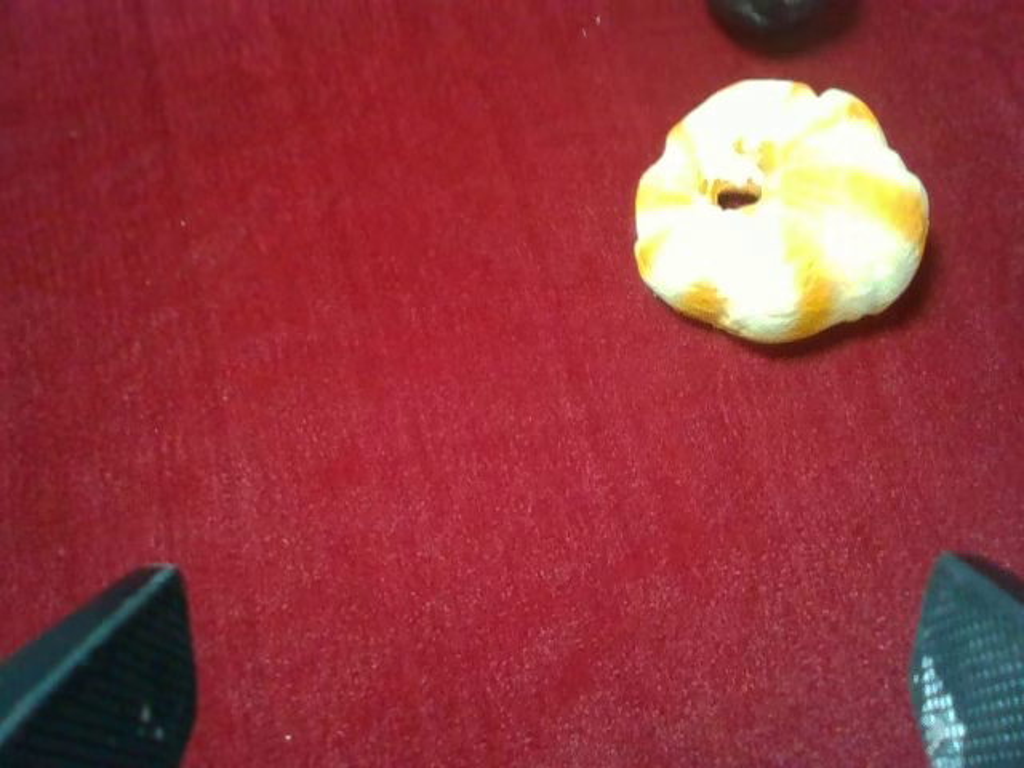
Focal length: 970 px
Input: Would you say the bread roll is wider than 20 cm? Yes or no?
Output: No.
